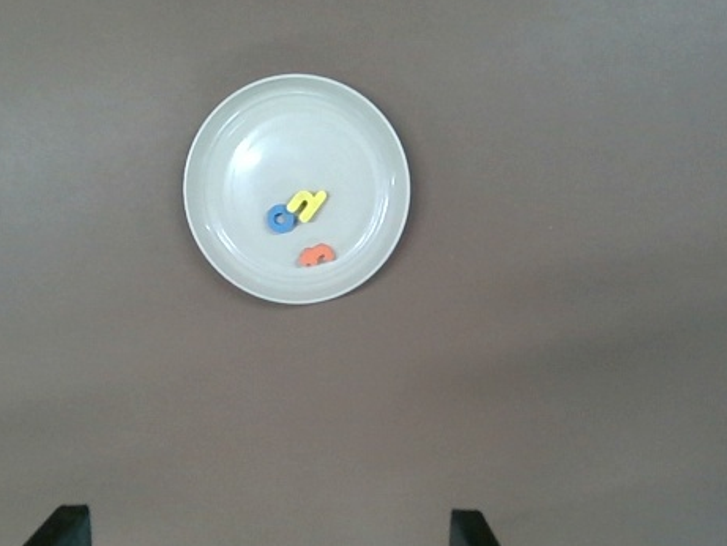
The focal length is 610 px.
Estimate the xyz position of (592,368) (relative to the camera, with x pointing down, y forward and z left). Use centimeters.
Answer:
(9.2, 60.0, -21.9)

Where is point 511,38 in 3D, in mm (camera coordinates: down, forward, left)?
(-203, 549, -128)

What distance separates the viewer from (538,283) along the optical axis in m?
0.584

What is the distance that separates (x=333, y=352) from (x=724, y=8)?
17.88 inches

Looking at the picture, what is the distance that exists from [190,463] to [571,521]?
0.393 metres

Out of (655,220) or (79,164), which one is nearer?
(79,164)

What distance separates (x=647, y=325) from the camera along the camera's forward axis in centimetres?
59.6

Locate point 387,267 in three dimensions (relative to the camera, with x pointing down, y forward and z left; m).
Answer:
(-0.005, 0.574, -0.021)

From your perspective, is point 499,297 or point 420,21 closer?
point 420,21

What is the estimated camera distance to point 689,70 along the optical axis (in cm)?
56.1

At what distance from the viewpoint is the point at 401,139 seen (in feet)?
1.828

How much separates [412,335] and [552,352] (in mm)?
136

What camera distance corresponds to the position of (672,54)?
0.558 metres

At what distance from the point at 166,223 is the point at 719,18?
51.8cm

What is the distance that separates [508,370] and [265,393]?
0.236 meters

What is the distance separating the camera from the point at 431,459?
0.607 meters

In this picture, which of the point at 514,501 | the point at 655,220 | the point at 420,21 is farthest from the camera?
the point at 514,501

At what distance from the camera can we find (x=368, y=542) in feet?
2.030

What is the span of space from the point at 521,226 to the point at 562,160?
0.068 metres

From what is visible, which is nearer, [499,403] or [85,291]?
[85,291]

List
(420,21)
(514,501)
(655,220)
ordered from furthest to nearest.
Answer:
(514,501) → (655,220) → (420,21)

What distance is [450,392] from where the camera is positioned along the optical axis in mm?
597

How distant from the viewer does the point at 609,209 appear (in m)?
0.577
